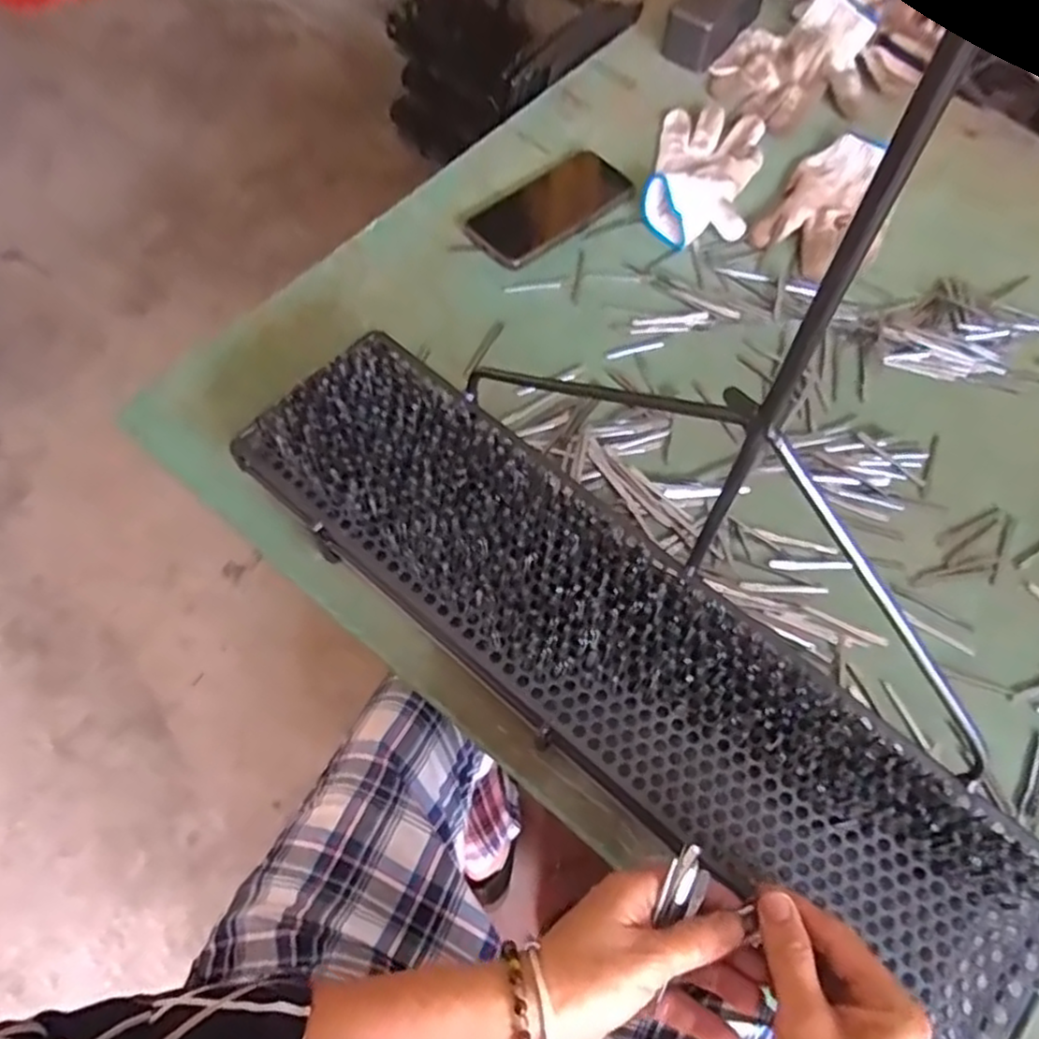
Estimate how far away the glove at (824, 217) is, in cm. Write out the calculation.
Opposite edges: (871, 141), (804, 278)
Real span across the line of sight ≈ 14.6 cm
Span in pixels = √((871 − 804)² + (278 − 141)²) = 153 px
Focal length ≈ 710 px
Distance from the camera = focal length × real span / span in pixels = 710 × 14.6 / 153 = 67.8 cm
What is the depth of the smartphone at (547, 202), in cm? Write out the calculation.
Opposite edges: (482, 250), (617, 169)
Real span across the line of sight ≈ 15.0 cm
Span in pixels = √((617 − 482)² + (250 − 169)²) = 157 px
Distance from the camera = focal length × real span / span in pixels = 710 × 15.0 / 157 = 67.8 cm
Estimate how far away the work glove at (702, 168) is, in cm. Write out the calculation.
Opposite edges: (679, 107), (679, 250)
Real span across the line of sight ≈ 14.0 cm
Span in pixels = 250 − 107 = 143 px
Distance from the camera = focal length × real span / span in pixels = 710 × 14.0 / 143 = 69.5 cm
